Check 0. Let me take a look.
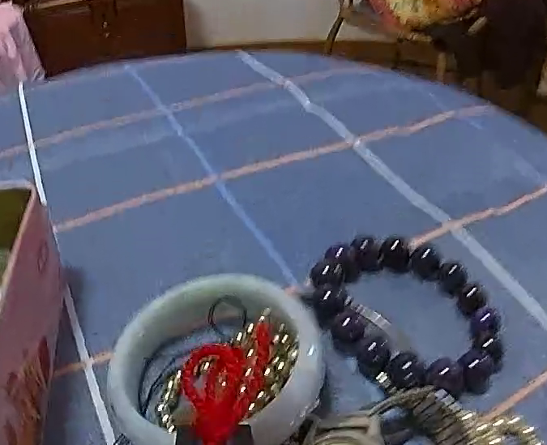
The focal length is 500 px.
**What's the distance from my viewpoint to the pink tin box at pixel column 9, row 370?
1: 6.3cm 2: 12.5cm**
2

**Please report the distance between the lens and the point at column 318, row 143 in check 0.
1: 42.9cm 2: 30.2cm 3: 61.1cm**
2

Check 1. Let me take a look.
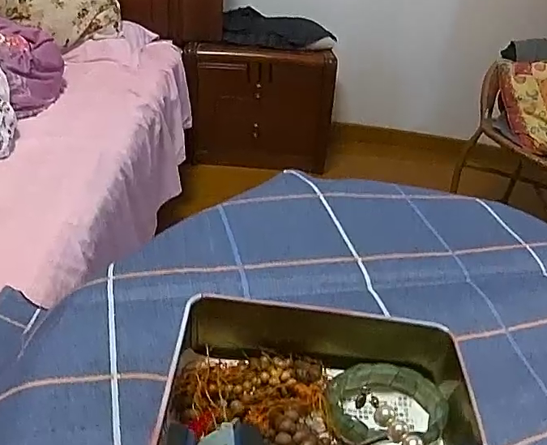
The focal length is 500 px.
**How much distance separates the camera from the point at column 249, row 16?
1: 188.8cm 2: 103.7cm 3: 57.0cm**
1

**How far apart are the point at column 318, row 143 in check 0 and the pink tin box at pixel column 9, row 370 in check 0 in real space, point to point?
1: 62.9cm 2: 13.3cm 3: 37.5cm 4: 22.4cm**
4

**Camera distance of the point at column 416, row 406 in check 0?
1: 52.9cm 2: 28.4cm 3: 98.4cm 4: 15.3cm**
4

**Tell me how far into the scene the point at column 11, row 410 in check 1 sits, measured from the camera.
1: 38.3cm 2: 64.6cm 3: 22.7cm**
3

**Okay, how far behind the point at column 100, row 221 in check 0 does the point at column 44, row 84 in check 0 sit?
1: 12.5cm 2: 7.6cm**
1

